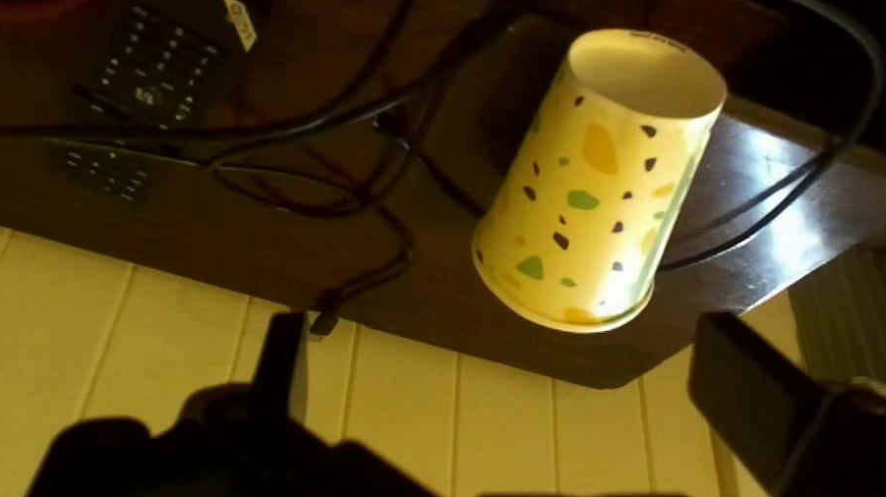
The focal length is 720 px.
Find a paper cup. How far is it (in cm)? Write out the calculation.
Location: (572, 234)
Edge pixels: (534, 320), (673, 41)
Size in the image = √((673 - 534)² + (320 - 41)²) = 312 px
Physical size ≈ 12.9 cm
Depth = focal length × physical size / size in the image = 720 × 12.9 / 312 = 29.8 cm
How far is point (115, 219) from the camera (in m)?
0.438
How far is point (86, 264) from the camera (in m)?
0.479
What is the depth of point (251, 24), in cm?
27.8
